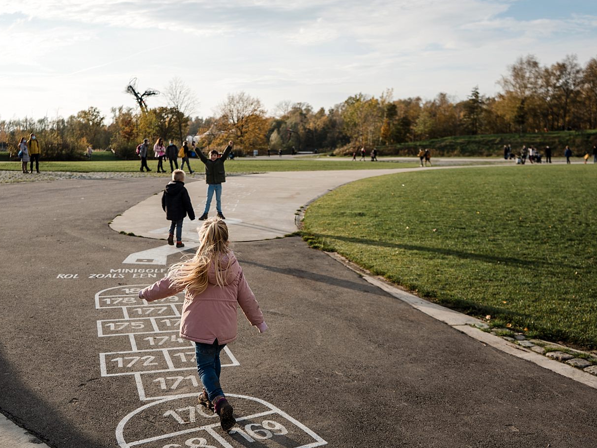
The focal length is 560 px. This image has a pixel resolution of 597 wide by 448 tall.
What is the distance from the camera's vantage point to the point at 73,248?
449 inches

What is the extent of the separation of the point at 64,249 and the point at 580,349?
372 inches

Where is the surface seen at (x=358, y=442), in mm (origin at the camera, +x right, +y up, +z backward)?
(495, -1789, -4551)

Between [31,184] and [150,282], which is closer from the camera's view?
[150,282]

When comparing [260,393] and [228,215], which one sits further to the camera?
[228,215]

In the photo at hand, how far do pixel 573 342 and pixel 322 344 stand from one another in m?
3.35

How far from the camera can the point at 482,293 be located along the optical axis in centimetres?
921

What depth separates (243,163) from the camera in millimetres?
53520

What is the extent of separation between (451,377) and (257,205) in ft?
44.4

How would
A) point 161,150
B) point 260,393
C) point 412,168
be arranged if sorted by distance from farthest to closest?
point 412,168 > point 161,150 > point 260,393

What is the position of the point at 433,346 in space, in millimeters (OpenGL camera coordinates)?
(1673, -1518, -6920)

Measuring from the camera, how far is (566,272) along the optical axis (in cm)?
1062

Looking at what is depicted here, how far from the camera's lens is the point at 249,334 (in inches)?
278

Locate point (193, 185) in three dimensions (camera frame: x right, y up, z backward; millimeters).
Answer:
(-4750, 1738, -25062)

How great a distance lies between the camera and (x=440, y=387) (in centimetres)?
569

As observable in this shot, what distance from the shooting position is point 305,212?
18.0 m

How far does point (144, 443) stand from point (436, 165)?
1916 inches

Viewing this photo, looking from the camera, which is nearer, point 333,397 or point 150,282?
point 333,397

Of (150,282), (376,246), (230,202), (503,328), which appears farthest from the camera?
(230,202)

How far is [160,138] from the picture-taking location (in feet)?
107

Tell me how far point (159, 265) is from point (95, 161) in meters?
46.9

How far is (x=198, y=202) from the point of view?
19274mm

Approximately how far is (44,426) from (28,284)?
479cm
